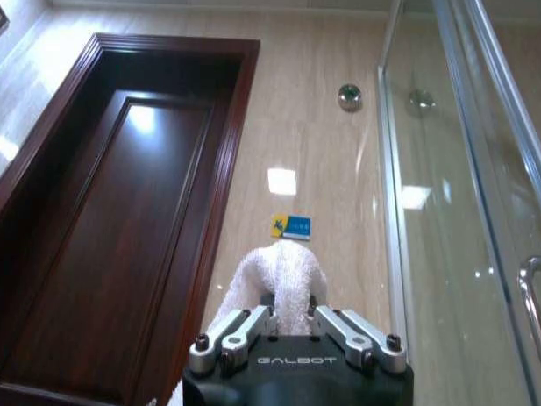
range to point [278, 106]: 113.0 centimeters.
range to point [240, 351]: 12.8 centimeters.
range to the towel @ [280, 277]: 20.3 centimeters.
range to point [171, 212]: 105.7 centimeters.
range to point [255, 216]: 90.7 centimeters.
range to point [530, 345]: 32.1 centimeters.
